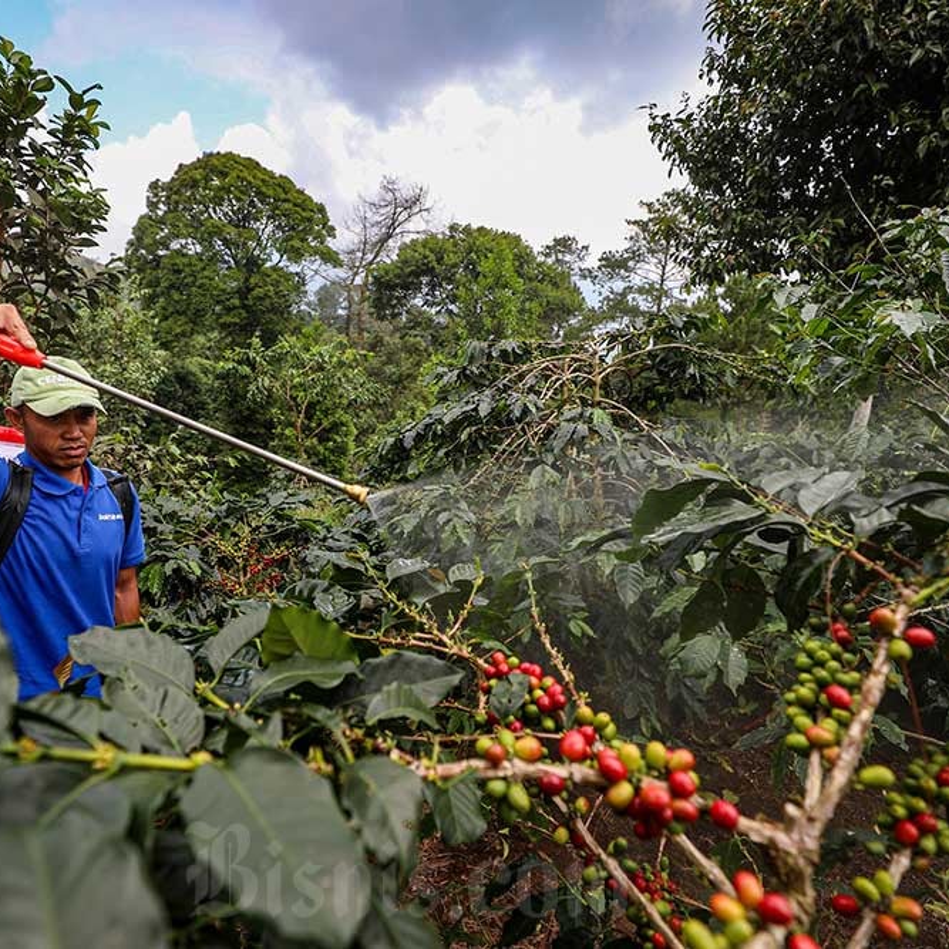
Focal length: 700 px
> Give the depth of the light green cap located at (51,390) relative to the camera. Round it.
About 1.7m.
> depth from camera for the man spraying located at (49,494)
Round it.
It's about 1.7m away.
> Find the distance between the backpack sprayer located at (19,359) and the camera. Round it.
Somewhere near 1.5m.
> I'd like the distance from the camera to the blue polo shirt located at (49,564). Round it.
Somewhere near 1.7m.
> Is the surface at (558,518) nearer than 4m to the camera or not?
Yes
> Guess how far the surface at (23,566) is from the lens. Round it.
Roughly 1.7m.
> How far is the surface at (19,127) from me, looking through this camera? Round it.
The depth is 2.4m.
